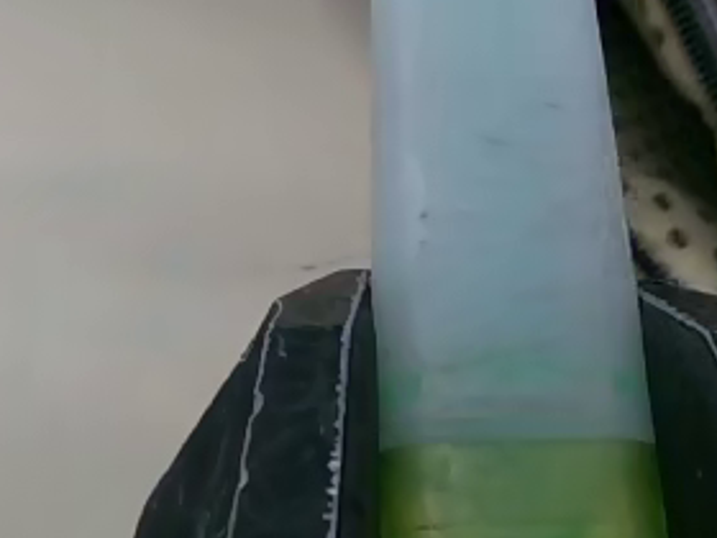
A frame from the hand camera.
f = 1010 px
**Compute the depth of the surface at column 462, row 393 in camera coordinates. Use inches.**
About 3.3 in from the camera.

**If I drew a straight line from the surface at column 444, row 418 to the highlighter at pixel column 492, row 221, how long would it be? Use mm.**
It's about 19 mm.

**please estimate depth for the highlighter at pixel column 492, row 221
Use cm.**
That's 9.0 cm.

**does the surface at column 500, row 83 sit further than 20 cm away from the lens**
nope

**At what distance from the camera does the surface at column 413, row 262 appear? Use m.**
That's 0.089 m.

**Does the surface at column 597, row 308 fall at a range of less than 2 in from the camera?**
nope

